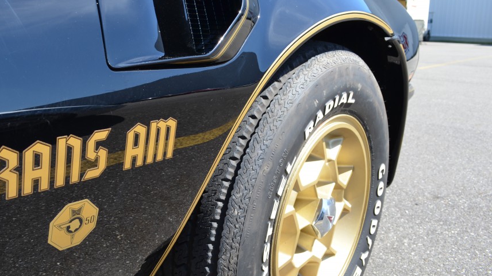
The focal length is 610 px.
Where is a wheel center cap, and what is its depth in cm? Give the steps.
Location: (325, 216)
Edges: (319, 237), (330, 197)
Size in the image = √((330 − 319)² + (237 − 197)²) = 41 px
Physical size ≈ 7.7 cm
Distance = focal length × physical size ÷ size in the image = 610 × 7.7 ÷ 41 = 114.6 cm
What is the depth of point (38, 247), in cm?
71.4
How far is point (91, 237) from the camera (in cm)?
75.9
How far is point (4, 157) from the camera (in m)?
0.660
